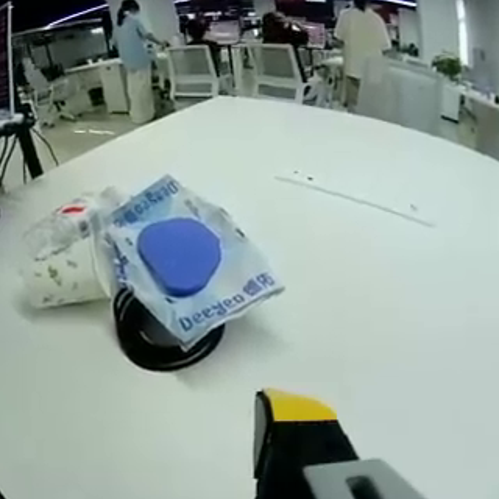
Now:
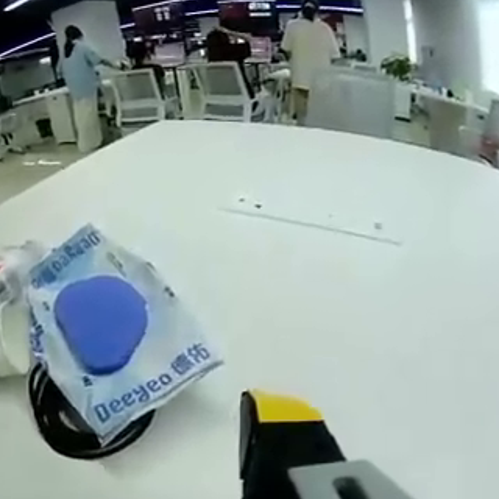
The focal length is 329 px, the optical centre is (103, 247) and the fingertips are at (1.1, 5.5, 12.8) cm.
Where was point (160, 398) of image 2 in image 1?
[235, 312]
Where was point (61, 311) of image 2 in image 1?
[143, 245]
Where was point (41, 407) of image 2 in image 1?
[123, 325]
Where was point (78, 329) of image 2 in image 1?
[160, 260]
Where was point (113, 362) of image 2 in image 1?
[192, 285]
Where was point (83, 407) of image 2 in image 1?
[168, 320]
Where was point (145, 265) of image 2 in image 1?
[219, 211]
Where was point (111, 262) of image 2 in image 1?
[188, 207]
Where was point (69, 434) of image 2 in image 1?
[148, 348]
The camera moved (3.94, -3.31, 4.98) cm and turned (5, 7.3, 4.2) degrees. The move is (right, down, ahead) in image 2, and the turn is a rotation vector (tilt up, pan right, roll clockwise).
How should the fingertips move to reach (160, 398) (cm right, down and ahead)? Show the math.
In image 1: (235, 312)
Lens distortion: too large to triangulate
Depth ~ 19.8 cm
Right of the camera ~ 3.7 cm
Down from the camera ~ 9.9 cm
Offset = (right, down, depth) - fingertips = (3.7, 9.9, 19.8) - (1.1, 5.5, 12.8) = (2.6, 4.4, 7.0) cm
Would closing now pinch that exact spot? no
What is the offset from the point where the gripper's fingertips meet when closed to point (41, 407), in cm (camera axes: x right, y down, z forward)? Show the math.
In image 1: (123, 325)
Lens distortion: too large to triangulate
Depth ~ 24.6 cm
Right of the camera ~ -5.2 cm
Down from the camera ~ 13.3 cm
Offset = (right, down, depth) - fingertips = (-5.2, 13.3, 24.6) - (1.1, 5.5, 12.8) = (-6.3, 7.8, 11.8) cm
Would closing now pinch that exact spot? no
